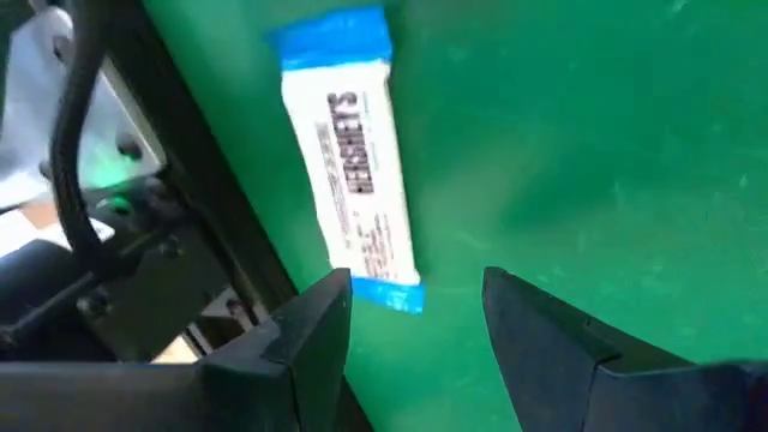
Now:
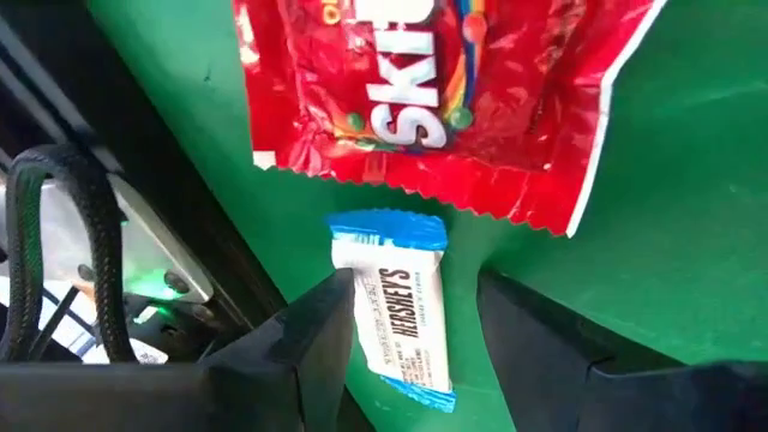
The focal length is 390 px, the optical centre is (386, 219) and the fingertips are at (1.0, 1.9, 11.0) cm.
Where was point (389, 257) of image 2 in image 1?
[336, 77]
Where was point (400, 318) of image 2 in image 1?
[353, 166]
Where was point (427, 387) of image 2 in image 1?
[392, 278]
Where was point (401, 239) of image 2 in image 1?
[346, 50]
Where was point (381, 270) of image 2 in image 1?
[329, 97]
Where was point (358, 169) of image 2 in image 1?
out of view
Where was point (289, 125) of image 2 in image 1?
out of view
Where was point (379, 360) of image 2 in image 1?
[340, 245]
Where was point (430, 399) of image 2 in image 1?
[396, 295]
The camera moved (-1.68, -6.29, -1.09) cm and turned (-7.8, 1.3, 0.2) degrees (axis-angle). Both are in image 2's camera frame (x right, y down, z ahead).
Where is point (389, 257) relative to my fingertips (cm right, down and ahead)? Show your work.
Match in image 1: (336, 77)
Lens distortion: small
Without the rotation = (336, 77) rotated by (7.8, -1.3, -0.2) degrees = (323, 13)
Parallax in y = 13 − 257 = -244 px
Pixels from centre = 13 − 219 = -206 px
Depth = (focal length × move down − pixels from centre × move ahead) ÷ parallax = (390 × (-6.29) − (-206) × (-1.09)) ÷ (-244) = (-2453.1 − 224.54) ÷ (-244) = -2677.64 ÷ (-244) = 11.0 cm
Right of the camera = (x − centre x) × depth ÷ focal length = (389 − 386) × 11.0 ÷ 390 = 0.1 cm
Down from the camera = (y − centre y) × depth ÷ focal length = (257 − 219) × 11.0 ÷ 390 = 1.1 cm
Offset = (right, down, depth) − fingertips = (0.1, 1.1, 11.0) − (1.0, 1.9, 11.0) = (-0.9, -0.8, 0.0) cm
Would closing now pinch that exact spot? yes
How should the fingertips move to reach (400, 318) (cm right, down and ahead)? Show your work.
Match in image 1: (353, 166)
Lens distortion: small
Without the rotation = (353, 166) rotated by (7.8, -1.3, -0.2) degrees = (343, 111)
Parallax in y = 111 − 318 = -207 px
Pixels from centre = 111 − 219 = -108 px
Depth = (focal length × move down − pixels from centre × move ahead) ÷ parallax = (390 × (-6.29) − (-108) × (-1.09)) ÷ (-207) = (-2453.1 − 117.72) ÷ (-207) = -2570.82 ÷ (-207) = 12.4 cm
Right of the camera = (x − centre x) × depth ÷ focal length = (400 − 386) × 12.4 ÷ 390 = 0.4 cm
Down from the camera = (y − centre y) × depth ÷ focal length = (318 − 219) × 12.4 ÷ 390 = 3.1 cm
Offset = (right, down, depth) − fingertips = (0.4, 3.1, 12.4) − (1.0, 1.9, 11.0) = (-0.6, 1.2, 1.4) cm
Would closing now pinch that exact spot? maybe
